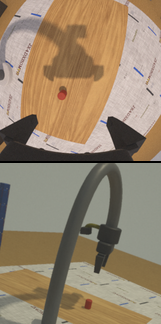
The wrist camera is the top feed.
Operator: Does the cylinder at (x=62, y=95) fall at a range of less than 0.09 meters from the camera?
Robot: No
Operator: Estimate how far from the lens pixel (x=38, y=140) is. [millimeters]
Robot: The camera is 266 millimeters from pixel (x=38, y=140).
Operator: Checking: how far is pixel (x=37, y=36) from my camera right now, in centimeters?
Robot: About 21.6 centimeters.
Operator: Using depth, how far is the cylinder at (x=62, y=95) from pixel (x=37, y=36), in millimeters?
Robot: That's roughly 199 millimeters.
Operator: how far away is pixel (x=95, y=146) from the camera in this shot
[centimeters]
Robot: It's about 27.0 centimeters away.
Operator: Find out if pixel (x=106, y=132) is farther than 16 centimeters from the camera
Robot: Yes
